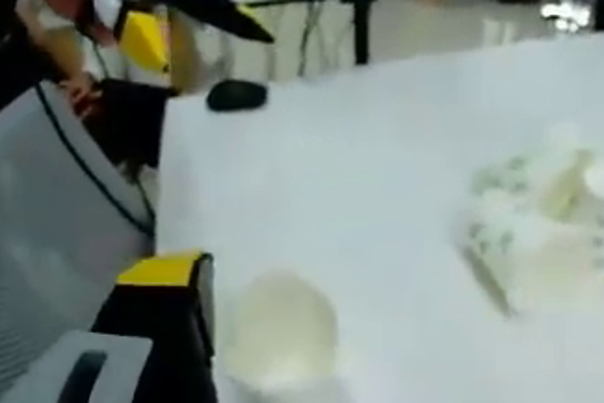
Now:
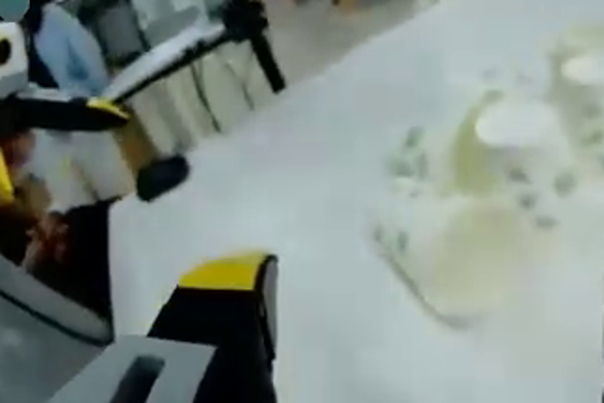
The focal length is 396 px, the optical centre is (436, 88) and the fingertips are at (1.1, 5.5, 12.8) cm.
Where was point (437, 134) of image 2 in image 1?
[541, 168]
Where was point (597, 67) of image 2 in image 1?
out of view
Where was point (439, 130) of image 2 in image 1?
[543, 165]
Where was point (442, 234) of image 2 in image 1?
[542, 247]
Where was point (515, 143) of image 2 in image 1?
out of view
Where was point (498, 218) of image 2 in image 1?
[577, 248]
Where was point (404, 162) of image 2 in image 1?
[504, 179]
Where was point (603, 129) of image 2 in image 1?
out of view
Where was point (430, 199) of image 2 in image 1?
[536, 217]
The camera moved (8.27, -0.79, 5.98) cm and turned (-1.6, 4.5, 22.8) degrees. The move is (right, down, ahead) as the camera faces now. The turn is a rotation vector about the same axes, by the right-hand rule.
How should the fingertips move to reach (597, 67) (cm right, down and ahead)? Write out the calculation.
Match in image 1: out of view, so can't triangulate
Depth ≈ 24.9 cm
Right of the camera ≈ 10.7 cm
Down from the camera ≈ -1.4 cm
Offset = (right, down, depth) - fingertips = (10.7, -1.4, 24.9) - (1.1, 5.5, 12.8) = (9.6, -6.9, 12.1) cm
Would the fingertips close on that exact spot? no
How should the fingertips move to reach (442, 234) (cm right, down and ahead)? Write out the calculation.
Match in image 1: (542, 247)
Lens distortion: too large to triangulate
Depth ≈ 18.6 cm
Right of the camera ≈ 0.3 cm
Down from the camera ≈ 7.2 cm
Offset = (right, down, depth) - fingertips = (0.3, 7.2, 18.6) - (1.1, 5.5, 12.8) = (-0.8, 1.7, 5.8) cm
Would the fingertips close on that exact spot? no
